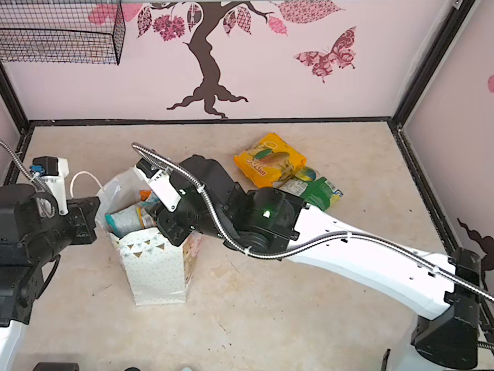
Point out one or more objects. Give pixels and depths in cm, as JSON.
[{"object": "black wire basket", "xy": [81, 19], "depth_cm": 96.4}]
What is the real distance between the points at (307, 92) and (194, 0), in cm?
45.2
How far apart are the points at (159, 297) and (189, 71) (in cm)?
62.5
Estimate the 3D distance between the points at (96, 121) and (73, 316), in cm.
62.3
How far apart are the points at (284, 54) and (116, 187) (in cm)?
62.4
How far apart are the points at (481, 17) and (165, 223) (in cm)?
91.7
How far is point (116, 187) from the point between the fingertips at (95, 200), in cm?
9.3
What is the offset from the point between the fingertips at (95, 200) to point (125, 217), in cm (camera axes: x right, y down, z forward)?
4.1, 4.3, 7.9
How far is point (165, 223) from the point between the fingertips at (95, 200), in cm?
17.6
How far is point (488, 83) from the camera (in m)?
0.916
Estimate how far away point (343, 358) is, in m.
0.816
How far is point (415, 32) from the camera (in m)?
1.078
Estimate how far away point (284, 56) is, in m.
1.118
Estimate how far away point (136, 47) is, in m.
1.079
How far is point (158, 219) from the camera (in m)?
0.594
